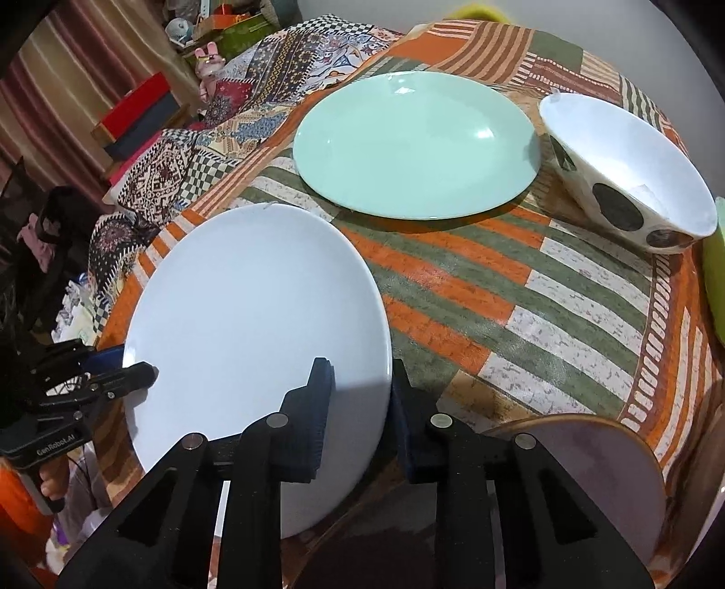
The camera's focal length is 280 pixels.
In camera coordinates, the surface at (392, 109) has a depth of 20 cm.
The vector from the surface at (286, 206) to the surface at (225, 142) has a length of 45 cm.
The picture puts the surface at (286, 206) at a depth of 15 cm.
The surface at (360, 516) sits 9 cm from the camera.
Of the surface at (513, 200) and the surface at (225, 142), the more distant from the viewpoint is the surface at (225, 142).
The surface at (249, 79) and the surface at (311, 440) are 85 cm apart.
